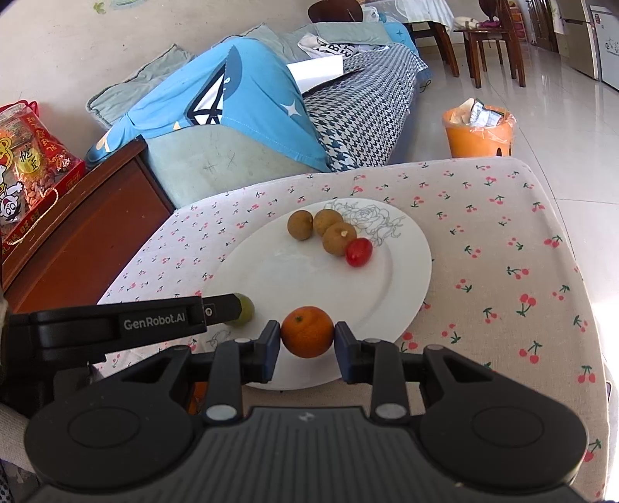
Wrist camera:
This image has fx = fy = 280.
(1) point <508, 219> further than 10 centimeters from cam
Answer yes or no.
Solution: Yes.
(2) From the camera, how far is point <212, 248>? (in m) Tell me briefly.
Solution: Point <212, 248> is at a depth of 0.357 meters.
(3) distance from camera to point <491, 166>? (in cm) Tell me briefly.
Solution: The camera is separated from point <491, 166> by 26.3 centimeters.
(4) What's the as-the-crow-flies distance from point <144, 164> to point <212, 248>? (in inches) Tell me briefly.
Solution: Going straight from point <144, 164> to point <212, 248> covers 10.9 inches.
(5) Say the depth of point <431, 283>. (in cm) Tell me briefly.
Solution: The z-distance from the camera to point <431, 283> is 19.6 centimeters.
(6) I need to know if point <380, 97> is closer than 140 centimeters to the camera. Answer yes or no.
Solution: Yes.
